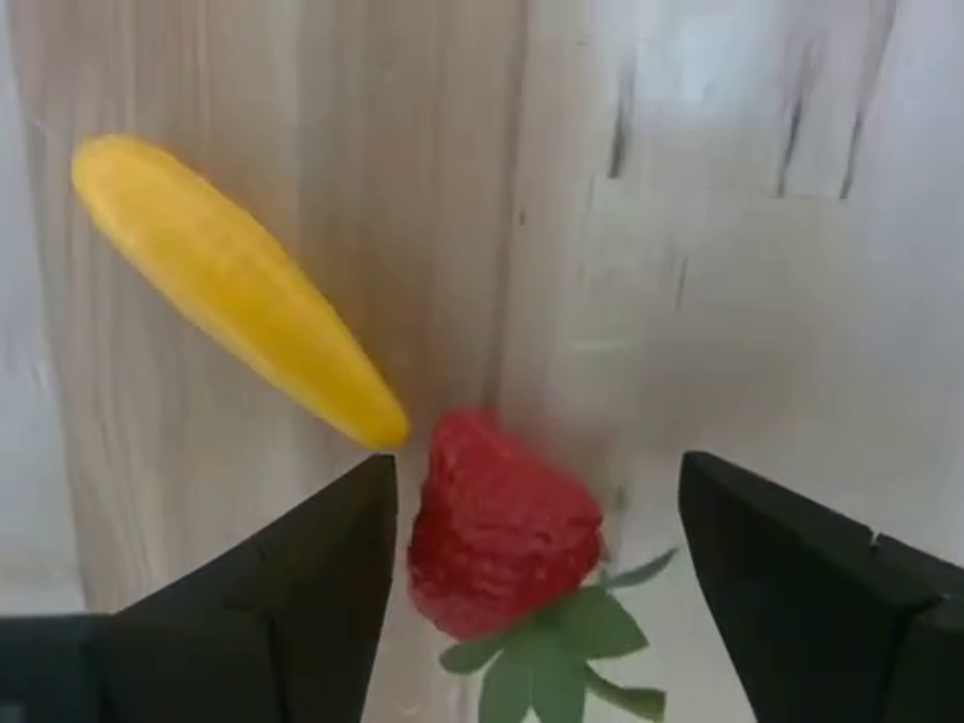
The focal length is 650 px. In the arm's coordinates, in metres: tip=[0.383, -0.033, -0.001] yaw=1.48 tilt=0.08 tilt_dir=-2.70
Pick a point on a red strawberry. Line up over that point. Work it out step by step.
Red strawberry: pixel (505, 545)
Spot straight below the gripper: (539, 476)
Error right in the picture ≈ -0.006 m
Error up in the picture ≈ -0.004 m
Picture right, in the arm's axes = (cos(yaw), sin(yaw)) = (cos(1.48), sin(1.48)) = (0.091, 0.996)
Picture up, in the arm's axes = (-sin(yaw), cos(yaw)) = (-0.996, 0.091)
Move = error right × picture right + error up × picture up = -0.006 × (0.091, 0.996) + (-0.004) × (-0.996, 0.091) = (0.003, -0.006) m
New position = tip + move = (0.383, -0.033) + (0.003, -0.006) = (0.386, -0.039) m
Length of the move = √(0.003² + (-0.006)²) = 0.007 m
Lined up already (within 0.02 m)? 0.007 < 0.02, so yes
